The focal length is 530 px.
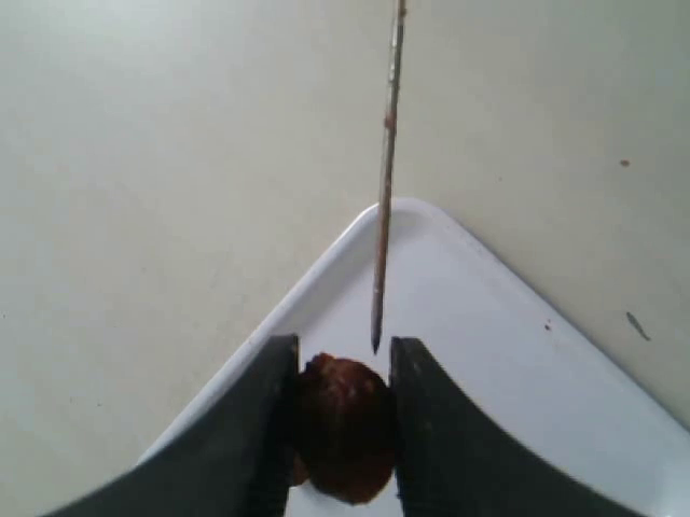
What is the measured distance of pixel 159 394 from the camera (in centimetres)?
30.2

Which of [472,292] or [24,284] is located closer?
[472,292]

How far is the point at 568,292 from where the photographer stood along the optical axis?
0.233 metres

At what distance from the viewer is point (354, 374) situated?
108 mm

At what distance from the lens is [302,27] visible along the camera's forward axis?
0.910 feet

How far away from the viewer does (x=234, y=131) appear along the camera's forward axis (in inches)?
11.41

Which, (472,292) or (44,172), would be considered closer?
(472,292)

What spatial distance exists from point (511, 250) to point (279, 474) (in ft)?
0.572

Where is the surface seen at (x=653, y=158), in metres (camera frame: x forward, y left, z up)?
(0.223, -0.130, 0.032)

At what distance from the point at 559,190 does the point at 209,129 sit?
183 mm

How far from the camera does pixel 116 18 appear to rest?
31.7 cm

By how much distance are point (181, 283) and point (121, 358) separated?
0.197 ft

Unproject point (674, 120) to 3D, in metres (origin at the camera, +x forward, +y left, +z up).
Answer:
(0.221, -0.137, 0.047)

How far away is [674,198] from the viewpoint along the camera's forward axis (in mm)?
221

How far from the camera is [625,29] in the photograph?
0.747 feet

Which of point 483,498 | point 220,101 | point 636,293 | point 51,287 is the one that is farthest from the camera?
point 51,287

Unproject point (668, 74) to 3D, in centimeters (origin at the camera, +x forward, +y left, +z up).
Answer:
(22.2, -13.5, 6.6)

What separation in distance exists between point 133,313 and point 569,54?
265mm

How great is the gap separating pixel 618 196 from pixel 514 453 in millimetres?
186

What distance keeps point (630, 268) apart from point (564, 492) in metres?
0.188

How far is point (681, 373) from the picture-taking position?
219 mm

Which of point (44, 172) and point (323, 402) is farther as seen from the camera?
point (44, 172)

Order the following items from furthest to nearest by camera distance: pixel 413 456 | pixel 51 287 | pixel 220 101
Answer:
pixel 51 287
pixel 220 101
pixel 413 456
